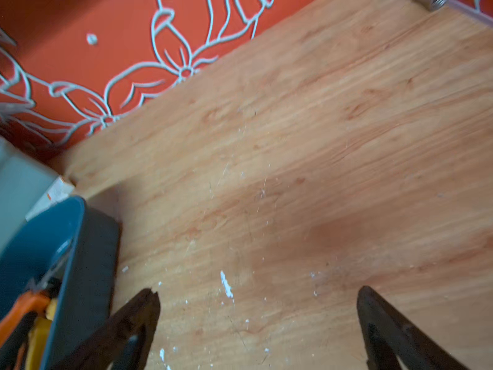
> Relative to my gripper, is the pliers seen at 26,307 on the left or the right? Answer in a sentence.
To line up with the pliers seen at 26,307, the gripper must shift left.
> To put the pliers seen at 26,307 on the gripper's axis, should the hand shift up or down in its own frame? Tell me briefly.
You'd move down.
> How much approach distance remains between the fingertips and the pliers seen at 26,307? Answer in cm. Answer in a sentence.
Only counting the approach direction, the pliers seen at 26,307 is forward of the fingertip plane by 9.6 cm.
